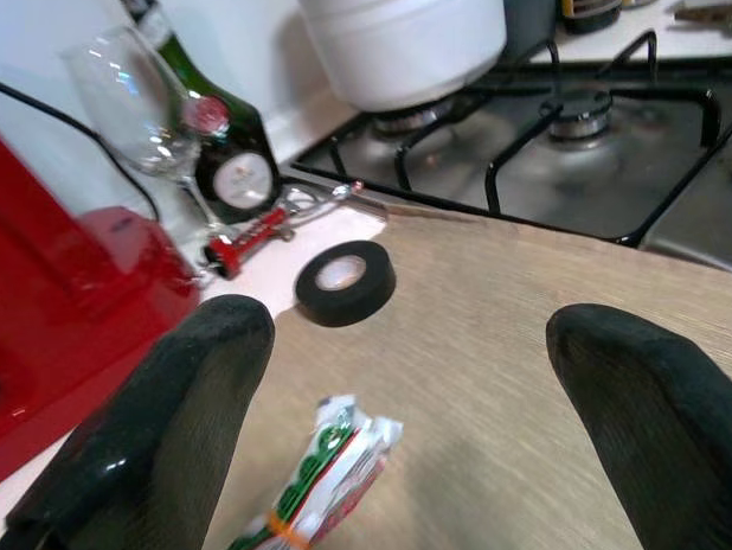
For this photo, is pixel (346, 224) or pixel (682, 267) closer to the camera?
pixel (682, 267)
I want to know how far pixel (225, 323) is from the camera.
84 mm
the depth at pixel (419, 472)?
223 mm
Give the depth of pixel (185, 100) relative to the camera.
397 mm
